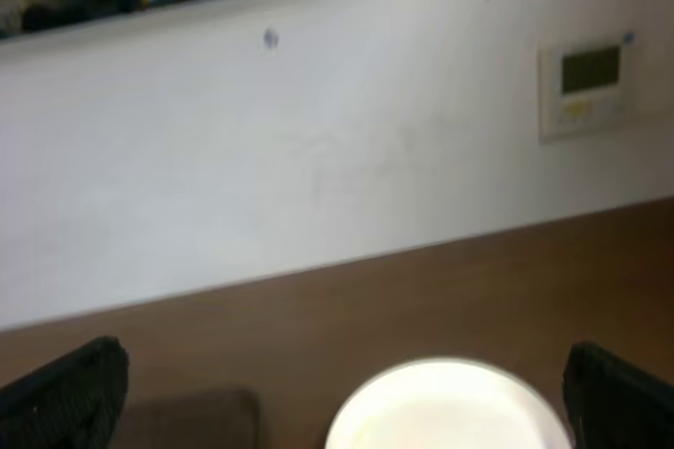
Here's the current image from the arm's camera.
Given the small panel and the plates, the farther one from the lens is the small panel.
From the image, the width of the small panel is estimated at 0.133 m.
